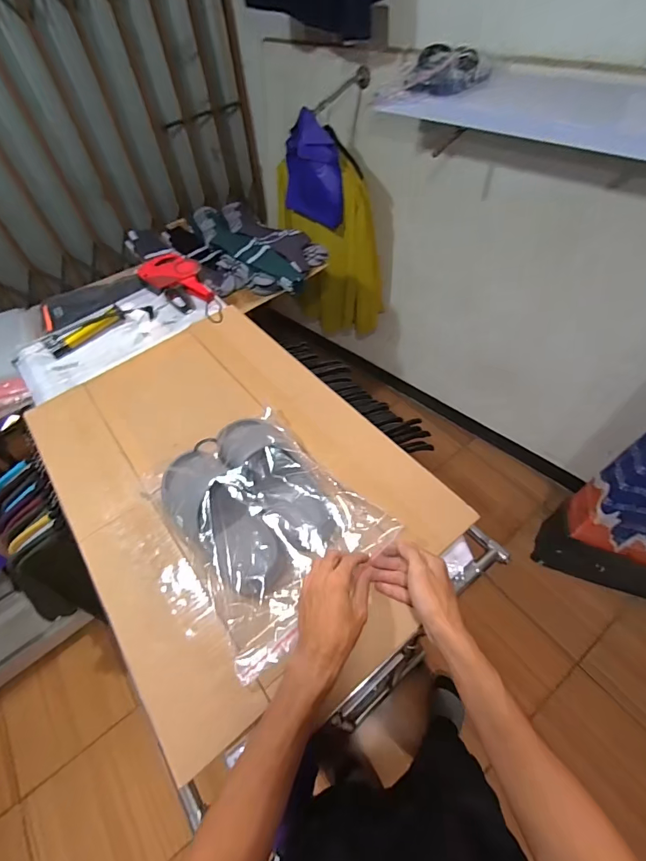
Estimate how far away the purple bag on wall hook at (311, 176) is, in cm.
145.1
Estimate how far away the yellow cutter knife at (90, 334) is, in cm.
97.6
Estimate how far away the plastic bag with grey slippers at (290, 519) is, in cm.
60.7
